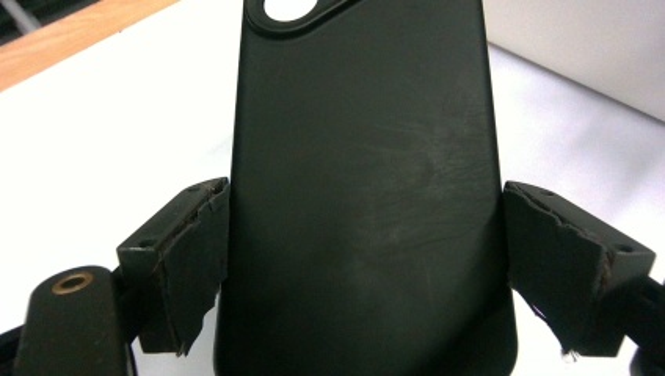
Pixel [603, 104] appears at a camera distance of 230 millimetres.
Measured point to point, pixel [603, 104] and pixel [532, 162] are 78 millimetres apart.
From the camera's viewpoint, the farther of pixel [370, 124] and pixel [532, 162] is pixel [532, 162].
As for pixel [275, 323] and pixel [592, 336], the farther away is pixel [275, 323].
